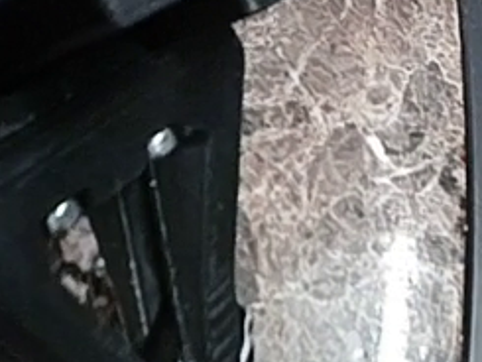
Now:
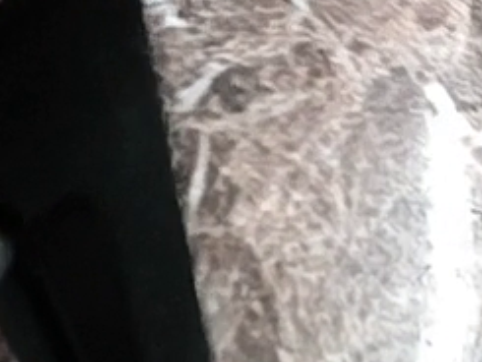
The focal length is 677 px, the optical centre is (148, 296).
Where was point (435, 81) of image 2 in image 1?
[374, 134]
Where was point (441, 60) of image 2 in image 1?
[379, 122]
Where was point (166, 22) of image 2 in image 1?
hidden
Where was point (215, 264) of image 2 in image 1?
hidden
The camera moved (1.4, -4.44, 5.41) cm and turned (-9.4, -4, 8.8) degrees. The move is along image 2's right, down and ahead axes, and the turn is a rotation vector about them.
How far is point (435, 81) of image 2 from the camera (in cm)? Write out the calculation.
Match in image 1: (374, 134)
Lens distortion: too large to triangulate
Depth by eye: about 10.7 cm
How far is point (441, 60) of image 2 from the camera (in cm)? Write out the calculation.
Match in image 1: (379, 122)
Lens distortion: too large to triangulate
Depth by eye: about 10.7 cm
